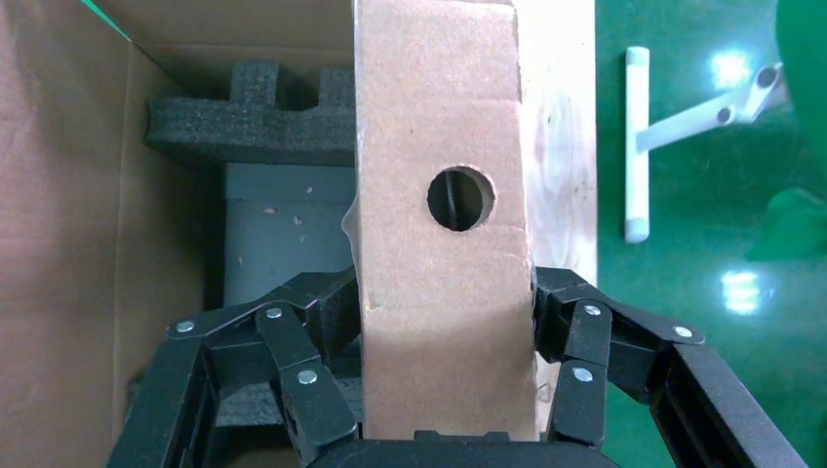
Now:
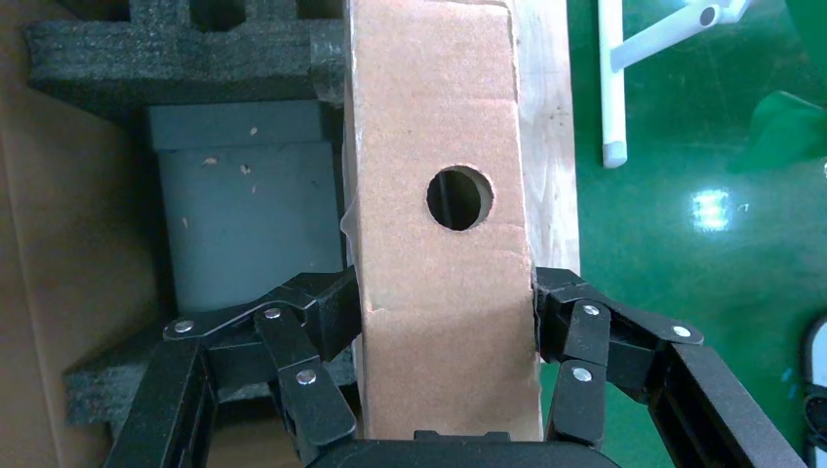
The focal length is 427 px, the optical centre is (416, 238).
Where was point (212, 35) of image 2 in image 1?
[289, 113]
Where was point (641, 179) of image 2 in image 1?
[662, 256]
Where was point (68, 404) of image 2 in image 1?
[128, 408]
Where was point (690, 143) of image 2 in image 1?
[713, 226]
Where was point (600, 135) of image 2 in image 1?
[622, 211]
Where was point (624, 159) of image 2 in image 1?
[645, 235]
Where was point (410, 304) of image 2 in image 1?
moved
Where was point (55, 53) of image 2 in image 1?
[169, 121]
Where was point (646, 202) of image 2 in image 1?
[666, 279]
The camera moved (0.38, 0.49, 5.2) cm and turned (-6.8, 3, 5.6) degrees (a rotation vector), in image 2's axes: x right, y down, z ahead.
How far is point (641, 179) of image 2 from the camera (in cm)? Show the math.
Same point in image 1: (662, 256)
Lens distortion: small
With the camera's turn undone = (662, 256) rotated by (6.8, -3, -5.6) degrees = (632, 183)
Parallax in x = 632 - 641 = -9 px, too small to triangulate
Depth by eye ≈ 122.7 cm
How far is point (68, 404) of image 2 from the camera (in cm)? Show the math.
Same point in image 1: (128, 408)
Lens distortion: small
With the camera's turn undone = (128, 408) rotated by (6.8, -3, -5.6) degrees = (124, 384)
Parallax in x = 124 - 68 = 56 px
Pixels from centre = 124 - 416 = -292 px
Depth = (focal length * move right - pixels from centre * move ahead) / parallax = (427 * 0.38 - (-292) * 5.2) / 56 = (162.26 - (-1518.4)) / 56 = 1680.66 / 56 = 30.0 cm
